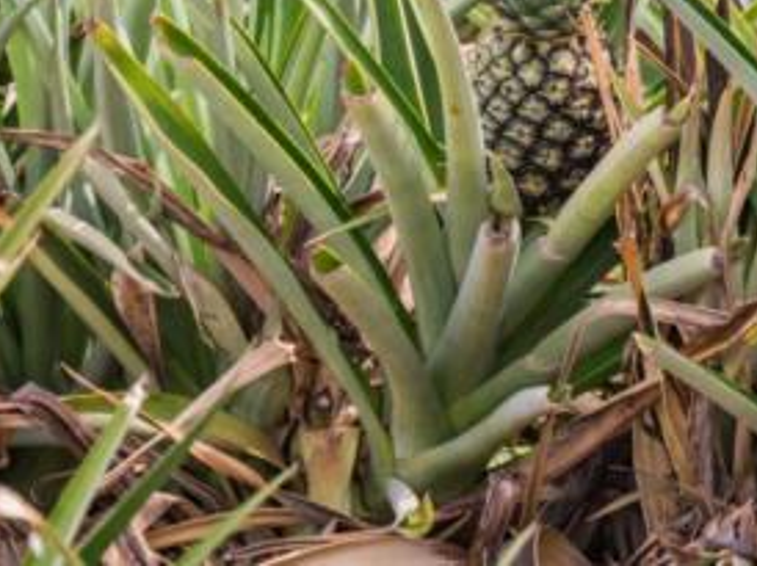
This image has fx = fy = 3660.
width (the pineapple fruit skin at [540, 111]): 0.10 m
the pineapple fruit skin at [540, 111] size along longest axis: 0.15 m
